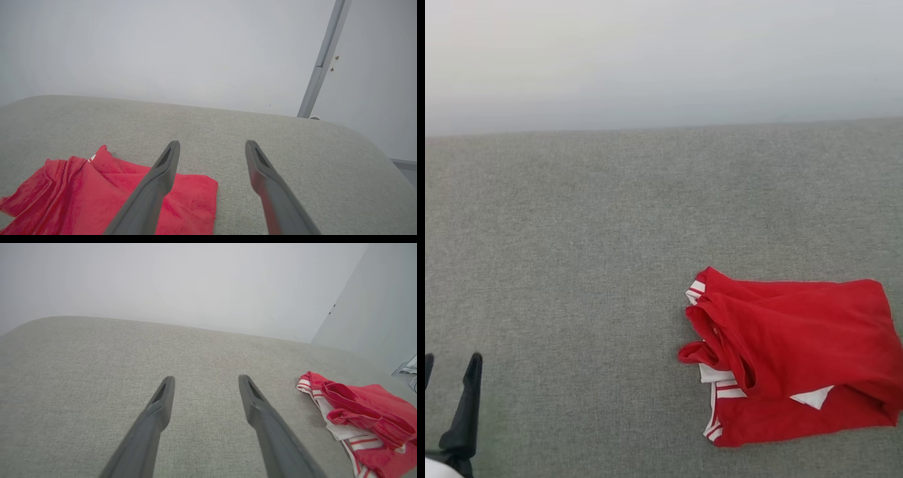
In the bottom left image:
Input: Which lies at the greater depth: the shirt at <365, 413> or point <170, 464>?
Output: My answer is the shirt at <365, 413>.
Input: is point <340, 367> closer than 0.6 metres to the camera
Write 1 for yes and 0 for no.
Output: 1
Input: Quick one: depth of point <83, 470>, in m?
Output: Close to 0.146 metres.
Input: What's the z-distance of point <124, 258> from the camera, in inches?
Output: Depth: 18.4 inches.
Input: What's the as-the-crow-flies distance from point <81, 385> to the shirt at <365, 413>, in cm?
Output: It's about 38.9 centimetres.
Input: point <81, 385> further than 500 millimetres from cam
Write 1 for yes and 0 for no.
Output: 0
